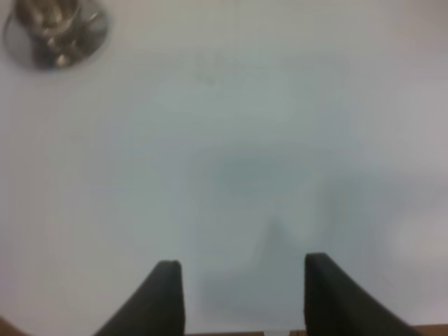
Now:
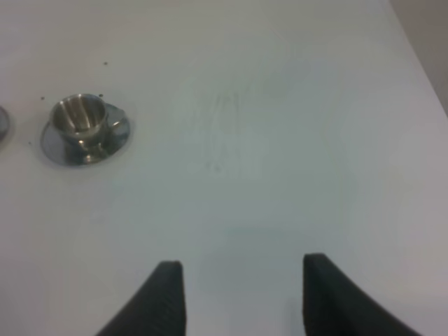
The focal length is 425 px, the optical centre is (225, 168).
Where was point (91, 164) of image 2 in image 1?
[64, 68]
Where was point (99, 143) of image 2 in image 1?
[74, 41]
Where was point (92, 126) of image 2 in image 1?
[63, 19]
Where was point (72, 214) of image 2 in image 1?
[46, 127]
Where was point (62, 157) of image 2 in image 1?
[29, 56]
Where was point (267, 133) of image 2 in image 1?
[270, 35]
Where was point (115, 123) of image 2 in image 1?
[92, 16]
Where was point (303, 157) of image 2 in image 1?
[310, 68]
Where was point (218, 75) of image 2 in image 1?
out of view
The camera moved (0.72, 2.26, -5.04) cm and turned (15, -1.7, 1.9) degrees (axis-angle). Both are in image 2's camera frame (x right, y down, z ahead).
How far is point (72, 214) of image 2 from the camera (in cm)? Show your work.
Same point in image 1: (46, 127)
Lens distortion: small
Corrected for the turn = (46, 127) rotated by (-15, 1.7, -1.9) degrees = (59, 245)
Parallax in y = 245 - 214 = 31 px
Pixels from centre = 245 - 168 = 77 px
Depth = (focal length · move down - pixels from centre · move ahead) / parallax = (425 · 2.26 - 77 · (-5.04)) / 31 = (960.5 - (-388.08)) / 31 = 1348.58 / 31 = 43.5 cm
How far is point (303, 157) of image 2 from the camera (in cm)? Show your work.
Same point in image 1: (310, 68)
Lens distortion: small
Corrected for the turn = (310, 68) rotated by (-15, 1.7, -1.9) degrees = (319, 178)
Parallax in y = 178 - 157 = 21 px
Pixels from centre = 178 - 168 = 10 px
Depth = (focal length · move down - pixels from centre · move ahead) / parallax = (425 · 2.26 - 10 · (-5.04)) / 21 = (960.5 - (-50.4)) / 21 = 1010.9 / 21 = 48.1 cm
